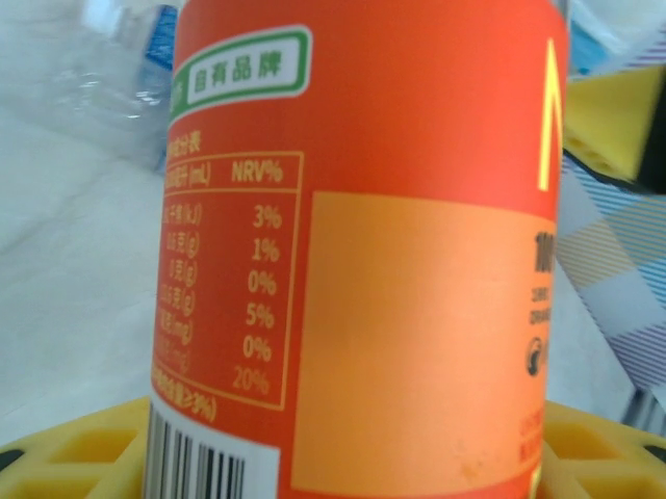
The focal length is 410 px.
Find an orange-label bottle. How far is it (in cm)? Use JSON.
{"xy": [355, 293], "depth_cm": 4.3}
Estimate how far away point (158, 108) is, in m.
0.258
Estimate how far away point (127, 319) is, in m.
0.240
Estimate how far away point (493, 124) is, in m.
0.045
